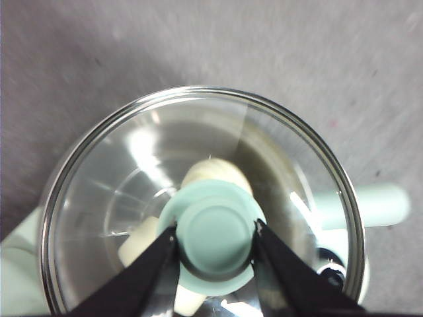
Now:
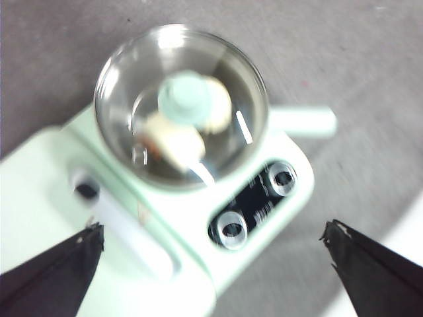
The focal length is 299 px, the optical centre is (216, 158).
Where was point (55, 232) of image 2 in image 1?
out of view
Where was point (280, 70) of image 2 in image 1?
[300, 109]
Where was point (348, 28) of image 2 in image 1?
[378, 45]
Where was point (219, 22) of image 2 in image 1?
[216, 55]
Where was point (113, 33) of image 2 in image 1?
[78, 82]
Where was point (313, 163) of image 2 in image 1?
hidden
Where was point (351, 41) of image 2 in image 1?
[384, 63]
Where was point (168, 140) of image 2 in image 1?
hidden
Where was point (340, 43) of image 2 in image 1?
[371, 66]
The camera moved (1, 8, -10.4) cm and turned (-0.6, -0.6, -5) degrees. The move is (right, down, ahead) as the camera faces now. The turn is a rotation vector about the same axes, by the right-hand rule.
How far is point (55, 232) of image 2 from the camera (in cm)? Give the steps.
Match in image 1: out of view, so can't triangulate
Depth by eye: about 29.2 cm
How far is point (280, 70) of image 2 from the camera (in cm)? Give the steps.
Match in image 1: (300, 109)
Lens distortion: small
Without the rotation = (300, 109) rotated by (0.6, 0.6, 5) degrees = (308, 113)
Disparity in y = 113 - 70 = 43 px
Pixels from centre = 113 - 158 = -45 px
Depth = (focal length * move down - pixels from centre * move ahead) / disparity = (299 * 8 - (-45) * (-10.4)) / 43 = (2392 - 468) / 43 = 1924 / 43 = 44.7 cm
